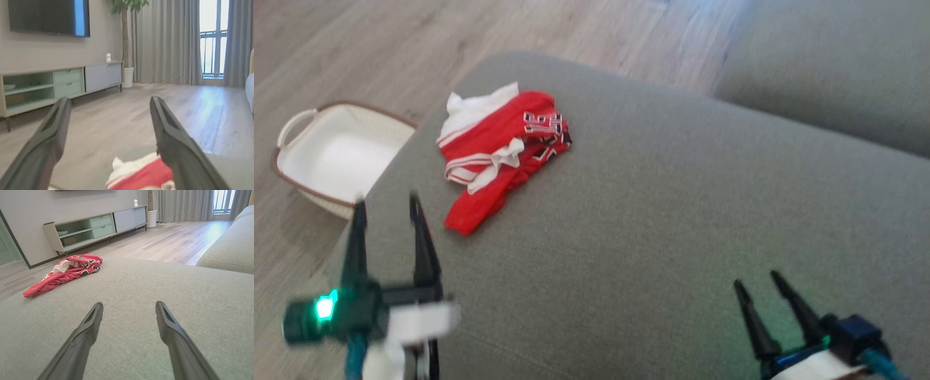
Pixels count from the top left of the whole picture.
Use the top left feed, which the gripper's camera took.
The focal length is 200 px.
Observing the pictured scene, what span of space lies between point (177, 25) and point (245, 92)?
1.639 metres

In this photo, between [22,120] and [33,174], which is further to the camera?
[22,120]

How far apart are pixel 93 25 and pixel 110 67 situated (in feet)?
2.511

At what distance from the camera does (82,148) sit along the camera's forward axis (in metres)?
1.373

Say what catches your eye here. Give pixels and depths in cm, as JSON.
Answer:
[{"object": "TV cabinet", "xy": [46, 88], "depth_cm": 205.0}]

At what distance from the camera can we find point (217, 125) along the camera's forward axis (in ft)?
5.779

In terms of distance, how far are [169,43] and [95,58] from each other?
153.7 cm

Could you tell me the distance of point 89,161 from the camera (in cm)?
120.4

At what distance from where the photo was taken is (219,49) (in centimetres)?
364.2

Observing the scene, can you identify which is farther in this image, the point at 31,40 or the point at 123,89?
the point at 123,89

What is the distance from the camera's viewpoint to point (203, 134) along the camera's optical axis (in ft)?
5.208

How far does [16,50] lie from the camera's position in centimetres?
198.4

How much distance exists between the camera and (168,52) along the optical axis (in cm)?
389.6

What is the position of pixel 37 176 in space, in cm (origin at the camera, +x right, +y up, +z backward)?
(-2.9, -2.7, -6.4)

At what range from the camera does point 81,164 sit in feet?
3.891

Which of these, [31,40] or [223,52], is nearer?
[31,40]

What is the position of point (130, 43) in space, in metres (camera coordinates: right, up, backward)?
(0.081, 1.060, -4.155)

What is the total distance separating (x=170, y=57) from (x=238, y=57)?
3.626 feet
